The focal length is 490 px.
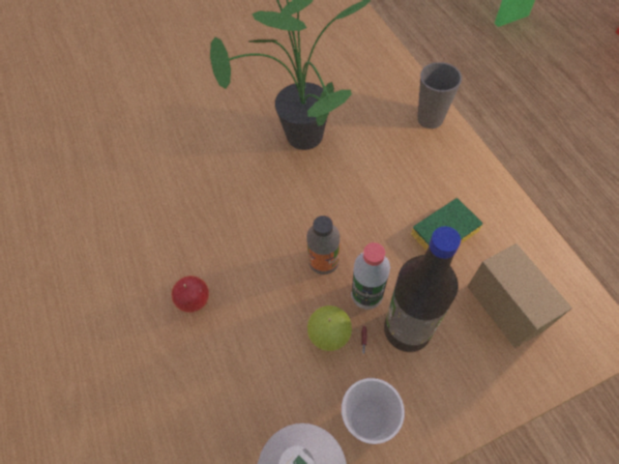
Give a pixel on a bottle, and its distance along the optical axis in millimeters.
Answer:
(423, 293), 587 millimeters

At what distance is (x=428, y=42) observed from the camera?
223.9 centimetres

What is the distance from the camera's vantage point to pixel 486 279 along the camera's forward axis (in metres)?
0.74

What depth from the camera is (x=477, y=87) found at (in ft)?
6.86

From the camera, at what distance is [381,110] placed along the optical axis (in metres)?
1.01

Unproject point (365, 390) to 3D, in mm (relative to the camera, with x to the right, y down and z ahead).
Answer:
(78, 221, 688)

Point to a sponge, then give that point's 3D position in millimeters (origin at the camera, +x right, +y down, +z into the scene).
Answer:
[450,217], at (242, -24, 846)

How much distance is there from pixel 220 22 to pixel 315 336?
81.2cm

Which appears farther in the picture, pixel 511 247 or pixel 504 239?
pixel 504 239

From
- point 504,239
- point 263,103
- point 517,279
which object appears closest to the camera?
point 517,279

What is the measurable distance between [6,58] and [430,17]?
6.051 ft

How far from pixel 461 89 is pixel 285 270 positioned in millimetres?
1576

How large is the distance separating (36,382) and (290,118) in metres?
0.60

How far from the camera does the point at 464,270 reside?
2.715 feet

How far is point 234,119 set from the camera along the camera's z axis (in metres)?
1.01

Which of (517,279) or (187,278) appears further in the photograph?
(187,278)

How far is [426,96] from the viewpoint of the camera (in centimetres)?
90.4

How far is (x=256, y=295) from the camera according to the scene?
820 millimetres

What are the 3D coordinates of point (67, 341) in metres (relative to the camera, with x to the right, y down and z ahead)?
(-0.391, 0.177, 0.793)
